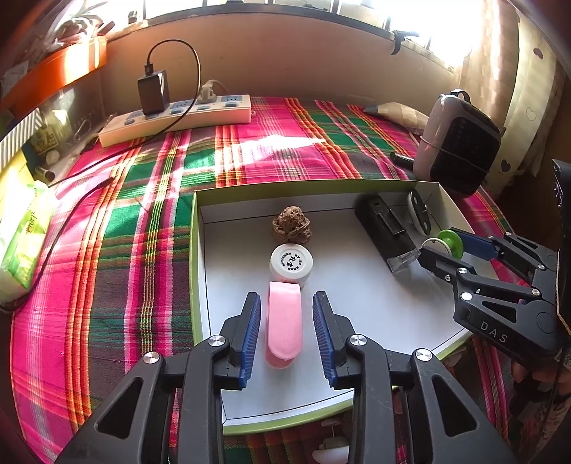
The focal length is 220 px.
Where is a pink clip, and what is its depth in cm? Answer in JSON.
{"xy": [284, 332], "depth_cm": 10.4}
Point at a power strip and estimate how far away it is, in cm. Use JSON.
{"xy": [228, 108], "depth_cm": 26.2}
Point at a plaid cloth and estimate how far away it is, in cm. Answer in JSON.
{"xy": [110, 300], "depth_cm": 12.1}
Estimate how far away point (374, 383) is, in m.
0.055
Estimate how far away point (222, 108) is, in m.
0.260
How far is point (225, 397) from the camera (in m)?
0.099
